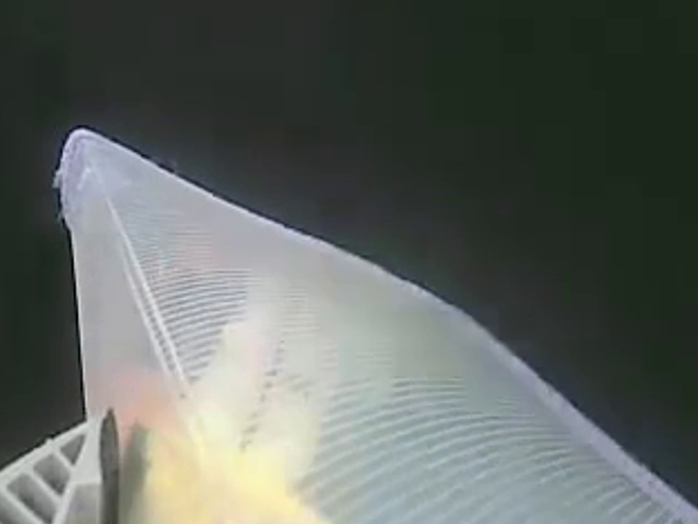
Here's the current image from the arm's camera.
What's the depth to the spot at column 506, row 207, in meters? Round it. About 0.35 m.
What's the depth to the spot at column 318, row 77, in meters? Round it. About 0.34 m.
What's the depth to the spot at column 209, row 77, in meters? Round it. About 0.32 m.
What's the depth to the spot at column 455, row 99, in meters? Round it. About 0.35 m.
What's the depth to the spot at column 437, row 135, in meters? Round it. About 0.35 m.
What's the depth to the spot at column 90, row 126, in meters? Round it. About 0.31 m.
